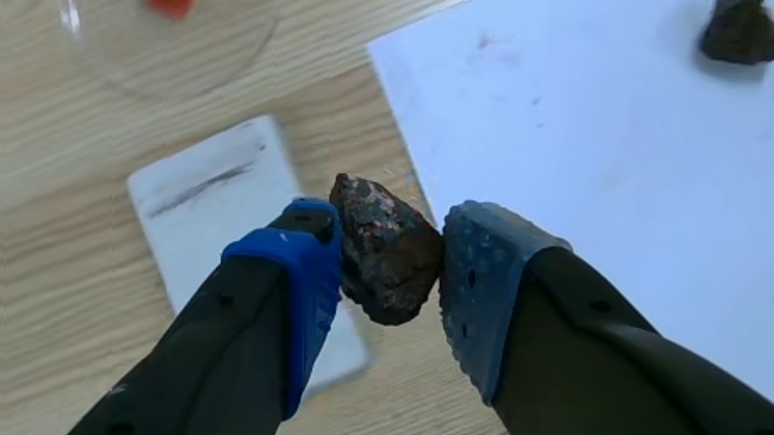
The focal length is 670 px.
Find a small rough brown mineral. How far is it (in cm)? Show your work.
Location: (391, 245)
Opposite edges: (381, 185), (401, 323)
Size in the image = √((401 − 381)² + (323 − 185)²) = 139 px
Physical size ≈ 2.8 cm
Depth = focal length × physical size ÷ size in the image = 670 × 2.8 ÷ 139 = 13.5 cm
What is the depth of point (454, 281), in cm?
13.4
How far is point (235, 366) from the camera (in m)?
0.093
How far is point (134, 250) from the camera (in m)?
0.263
